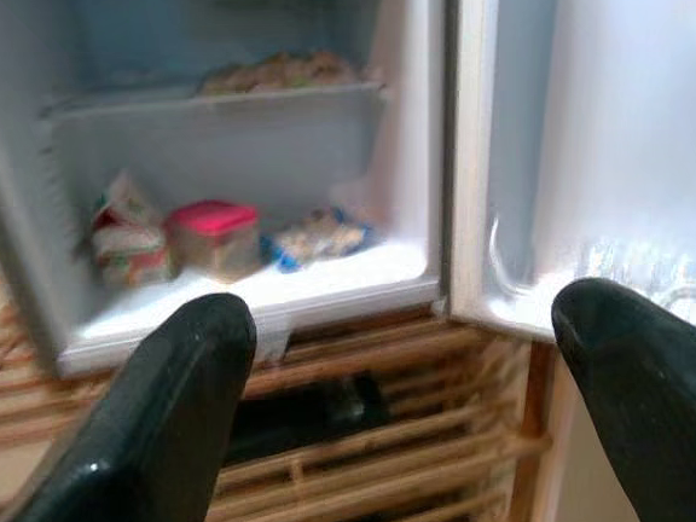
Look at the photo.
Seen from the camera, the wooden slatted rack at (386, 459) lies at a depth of 598 mm.
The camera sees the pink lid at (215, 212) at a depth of 537 mm.
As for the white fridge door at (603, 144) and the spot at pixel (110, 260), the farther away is the spot at pixel (110, 260).
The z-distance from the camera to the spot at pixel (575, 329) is 90 mm.
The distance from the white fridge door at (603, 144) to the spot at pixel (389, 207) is 293 mm.
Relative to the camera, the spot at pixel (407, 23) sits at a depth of 471 mm.
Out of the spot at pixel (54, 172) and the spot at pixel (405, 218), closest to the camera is the spot at pixel (54, 172).
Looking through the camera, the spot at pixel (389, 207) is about 608 mm away.
